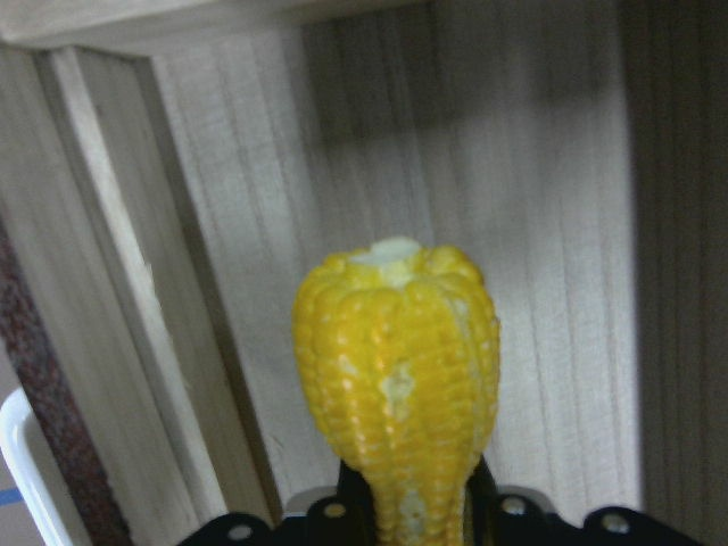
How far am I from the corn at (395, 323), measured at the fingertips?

I'd put it at 6.6 cm.

